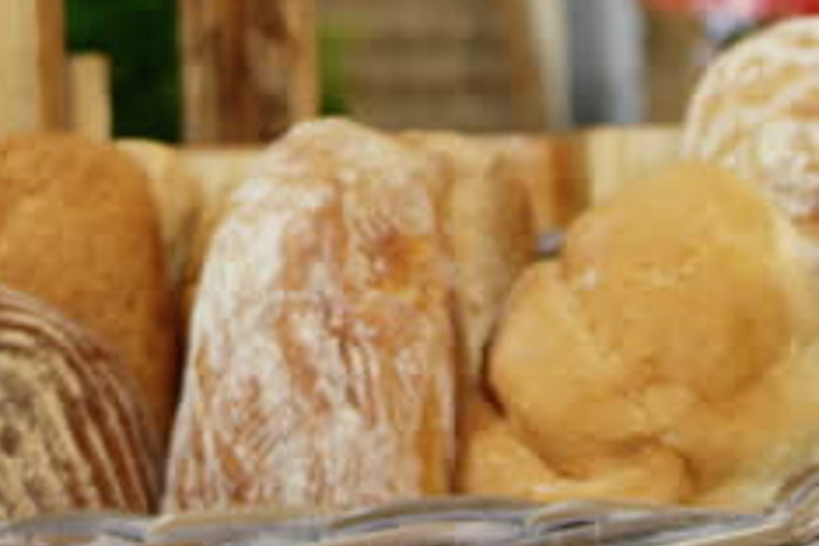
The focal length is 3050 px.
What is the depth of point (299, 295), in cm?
135.2
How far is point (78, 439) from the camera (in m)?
1.32
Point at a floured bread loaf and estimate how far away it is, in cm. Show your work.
Location: (320, 334)
Edges: (288, 505), (358, 127)
Apparent size = sqrt((358 - 288)**2 + (505 - 127)**2) = 384 px
Real size ~ 17.0 cm
Depth = focal length * real size / apparent size = 3050 * 17.0 / 384 = 135.0 cm
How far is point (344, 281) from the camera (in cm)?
136.0
